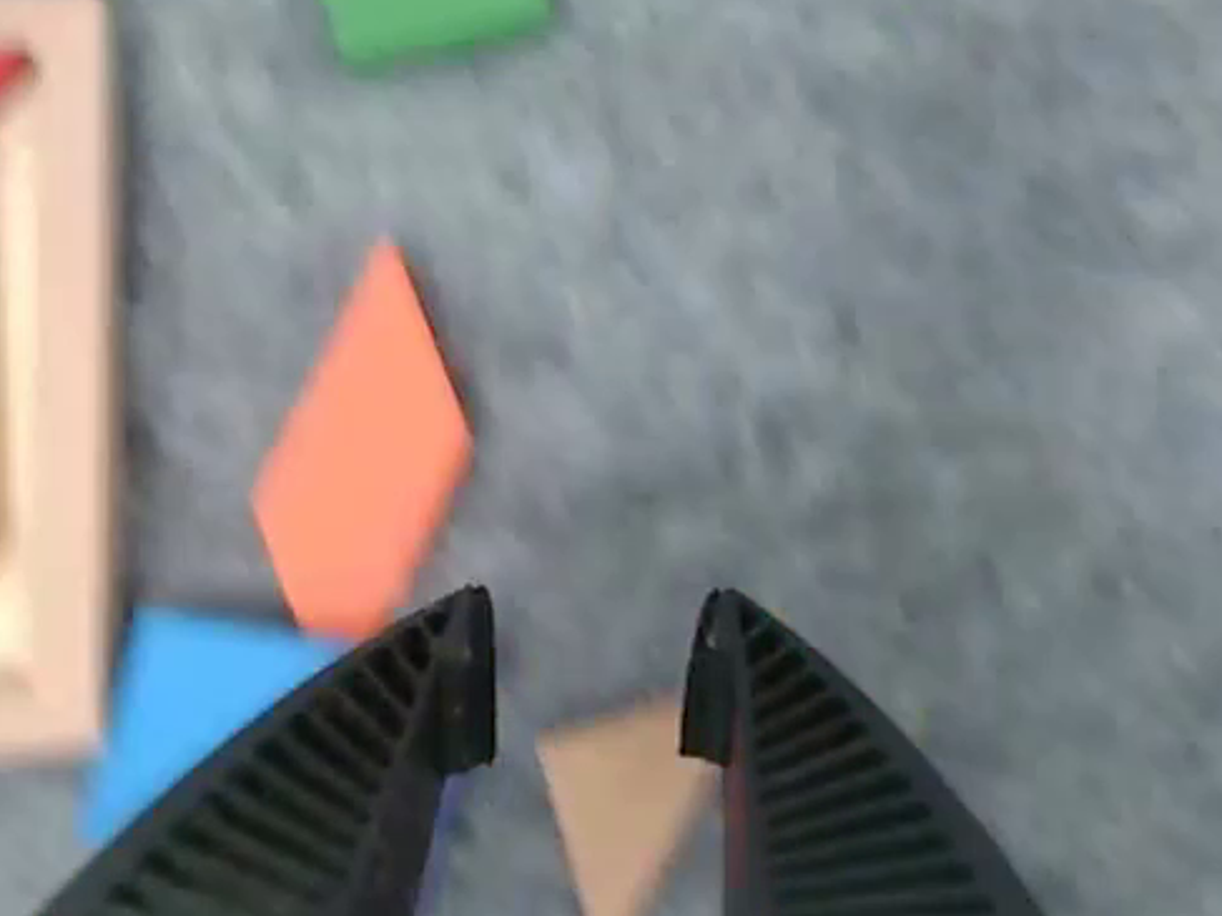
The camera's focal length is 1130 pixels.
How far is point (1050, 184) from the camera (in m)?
0.200
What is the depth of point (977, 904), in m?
0.085
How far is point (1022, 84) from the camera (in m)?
0.203
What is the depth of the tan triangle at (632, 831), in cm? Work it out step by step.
True span ≈ 2.1 cm
Endpoints: (566, 852), (701, 811)
Span in the image = √((701 - 566)² + (852 - 811)²) = 141 px
Depth = focal length · true span / span in the image = 1130 · 2.1 / 141 = 16.8 cm
